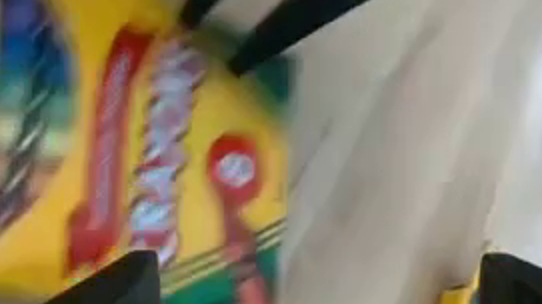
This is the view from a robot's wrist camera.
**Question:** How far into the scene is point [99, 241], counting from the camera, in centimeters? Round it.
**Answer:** 13 cm

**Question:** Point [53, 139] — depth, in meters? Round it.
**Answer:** 0.13 m

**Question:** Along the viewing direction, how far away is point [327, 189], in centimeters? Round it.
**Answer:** 20 cm

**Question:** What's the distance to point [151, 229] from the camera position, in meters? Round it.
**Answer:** 0.14 m

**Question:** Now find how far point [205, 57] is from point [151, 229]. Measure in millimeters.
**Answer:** 46 mm

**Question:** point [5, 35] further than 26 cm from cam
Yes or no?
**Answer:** no

